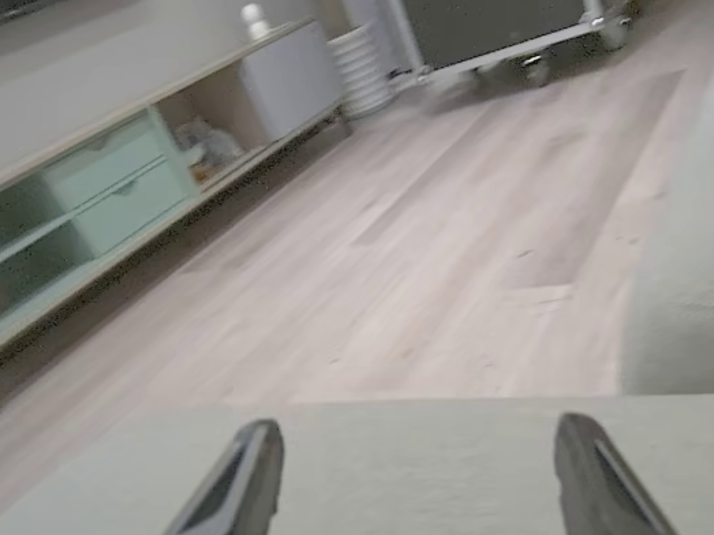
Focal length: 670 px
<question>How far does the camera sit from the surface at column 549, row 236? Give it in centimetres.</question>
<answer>141 cm from the camera.</answer>
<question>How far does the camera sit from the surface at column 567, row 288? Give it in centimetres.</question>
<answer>119 cm from the camera.</answer>
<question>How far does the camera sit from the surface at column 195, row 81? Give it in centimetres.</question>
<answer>250 cm from the camera.</answer>
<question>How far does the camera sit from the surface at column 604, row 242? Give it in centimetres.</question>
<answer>129 cm from the camera.</answer>
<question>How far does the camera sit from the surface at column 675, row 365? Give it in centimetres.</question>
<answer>45 cm from the camera.</answer>
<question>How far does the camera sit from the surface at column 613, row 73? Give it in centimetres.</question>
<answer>231 cm from the camera.</answer>
